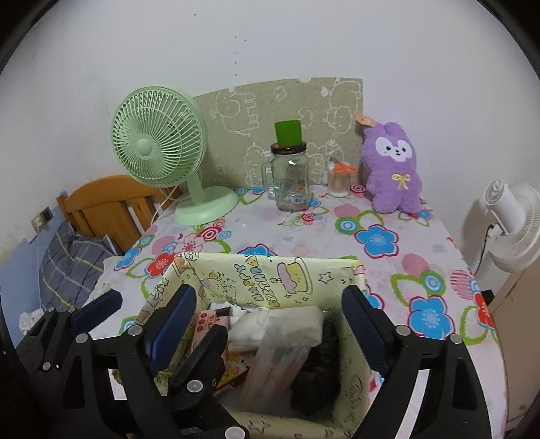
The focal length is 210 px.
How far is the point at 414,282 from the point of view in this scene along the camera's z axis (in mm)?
248

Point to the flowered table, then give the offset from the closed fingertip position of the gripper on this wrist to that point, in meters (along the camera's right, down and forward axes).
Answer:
(388, 270), offset (0.182, 0.024, 0.147)

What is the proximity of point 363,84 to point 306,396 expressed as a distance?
57.1 centimetres

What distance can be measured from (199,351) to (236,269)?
0.126 m

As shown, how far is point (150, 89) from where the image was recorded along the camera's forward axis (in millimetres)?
254

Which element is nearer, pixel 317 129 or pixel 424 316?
pixel 424 316

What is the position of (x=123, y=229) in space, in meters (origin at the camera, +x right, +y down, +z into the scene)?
(-0.645, -0.007, 0.761)

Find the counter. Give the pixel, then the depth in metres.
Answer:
(422, 243), 0.305 metres

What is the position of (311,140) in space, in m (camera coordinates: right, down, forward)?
(0.108, -0.229, 0.481)

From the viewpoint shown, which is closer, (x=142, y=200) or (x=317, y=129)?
(x=317, y=129)

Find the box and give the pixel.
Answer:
(350, 371)

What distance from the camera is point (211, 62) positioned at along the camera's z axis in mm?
382

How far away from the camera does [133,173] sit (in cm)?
36.5

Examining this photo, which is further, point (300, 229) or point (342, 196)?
point (342, 196)

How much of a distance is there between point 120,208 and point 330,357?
875 mm

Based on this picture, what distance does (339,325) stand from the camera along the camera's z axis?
18.5cm

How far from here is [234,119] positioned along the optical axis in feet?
1.564

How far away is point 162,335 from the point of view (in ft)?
0.222

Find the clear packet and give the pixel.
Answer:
(280, 358)

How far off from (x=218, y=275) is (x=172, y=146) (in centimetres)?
24.8

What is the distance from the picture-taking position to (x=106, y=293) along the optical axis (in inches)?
4.91
